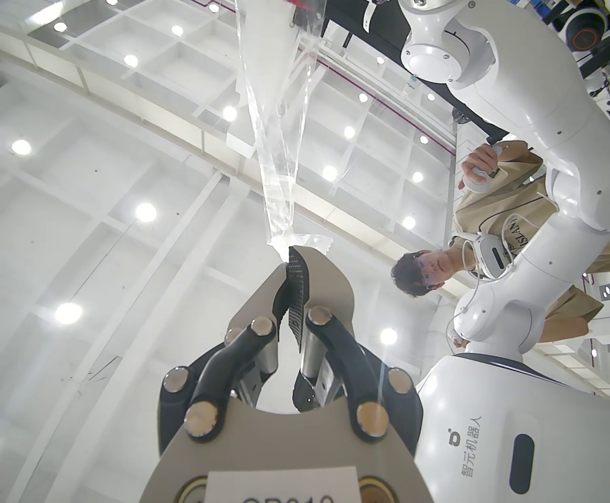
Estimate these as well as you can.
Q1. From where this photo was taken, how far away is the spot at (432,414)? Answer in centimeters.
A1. 35.4 centimeters

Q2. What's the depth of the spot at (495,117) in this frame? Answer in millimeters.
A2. 262 millimeters

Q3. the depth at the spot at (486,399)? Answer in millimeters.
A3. 300 millimeters

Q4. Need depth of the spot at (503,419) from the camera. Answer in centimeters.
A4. 27.5 centimeters

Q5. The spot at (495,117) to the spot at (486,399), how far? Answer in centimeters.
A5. 37.1 centimeters

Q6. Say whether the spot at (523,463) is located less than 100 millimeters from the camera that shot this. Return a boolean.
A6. false

